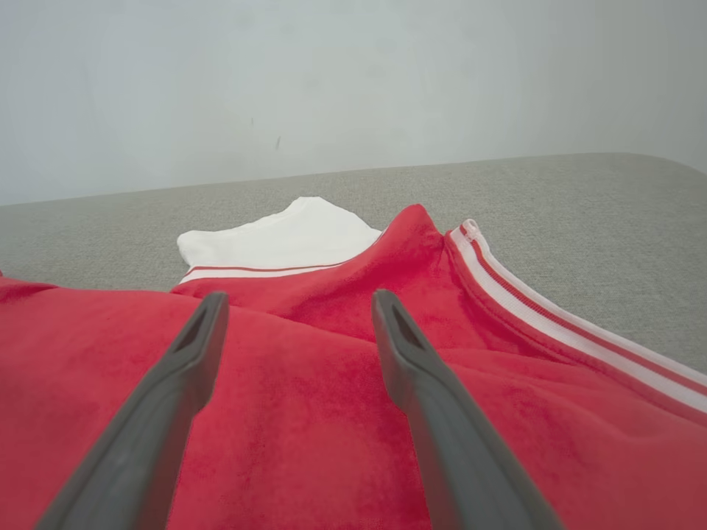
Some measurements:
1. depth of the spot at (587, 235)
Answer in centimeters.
26.5 centimeters
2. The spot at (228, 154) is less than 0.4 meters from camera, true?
nope
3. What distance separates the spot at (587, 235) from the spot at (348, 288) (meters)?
0.176 meters
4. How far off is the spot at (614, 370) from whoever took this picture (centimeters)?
15.5 centimeters
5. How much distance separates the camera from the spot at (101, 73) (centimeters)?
49.5 centimeters
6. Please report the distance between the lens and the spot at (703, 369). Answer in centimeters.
17.2 centimeters
